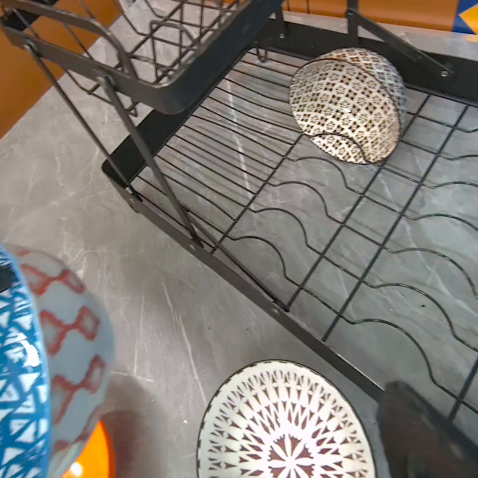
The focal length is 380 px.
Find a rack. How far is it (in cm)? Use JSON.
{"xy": [436, 261], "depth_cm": 32.9}
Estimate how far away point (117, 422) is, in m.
0.350
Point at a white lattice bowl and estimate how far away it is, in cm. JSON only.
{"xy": [285, 459], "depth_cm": 28.4}
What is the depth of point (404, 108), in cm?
32.7
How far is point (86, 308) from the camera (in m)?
0.176
